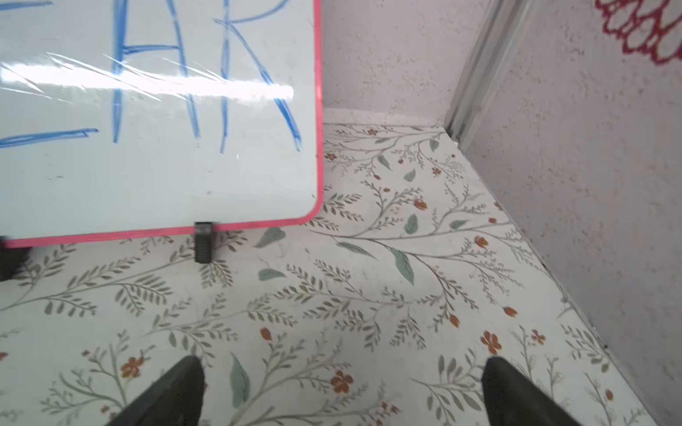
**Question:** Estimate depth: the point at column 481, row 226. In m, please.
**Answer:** About 0.334 m.

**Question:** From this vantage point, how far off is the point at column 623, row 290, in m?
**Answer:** About 0.294 m.

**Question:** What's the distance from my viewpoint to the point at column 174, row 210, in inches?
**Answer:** About 9.5 in.

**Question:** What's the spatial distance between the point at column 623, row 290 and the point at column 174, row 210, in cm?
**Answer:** About 42.8 cm.

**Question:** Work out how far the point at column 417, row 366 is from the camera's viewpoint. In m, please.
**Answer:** About 0.221 m.

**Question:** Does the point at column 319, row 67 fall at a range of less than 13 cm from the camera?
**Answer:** No.

